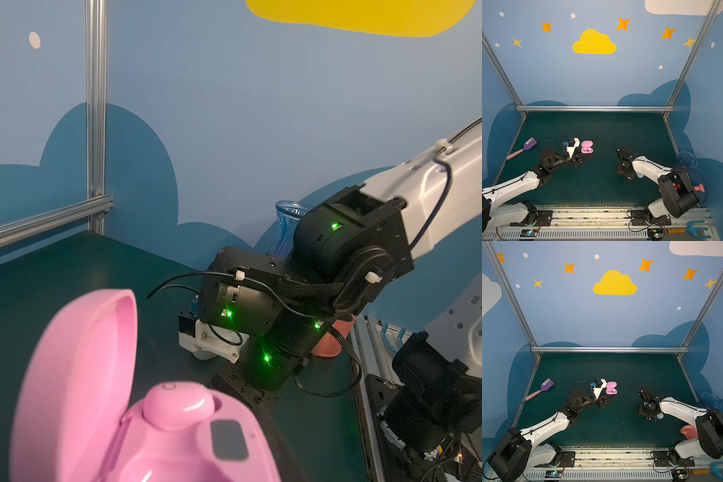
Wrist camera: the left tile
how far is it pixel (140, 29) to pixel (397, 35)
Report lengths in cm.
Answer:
48.4 cm
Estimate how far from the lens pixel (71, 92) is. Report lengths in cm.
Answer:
58.7 cm
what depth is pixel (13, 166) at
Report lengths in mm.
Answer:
486 mm
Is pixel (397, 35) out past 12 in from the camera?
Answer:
yep
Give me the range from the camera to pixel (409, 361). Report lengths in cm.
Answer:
40.4 cm
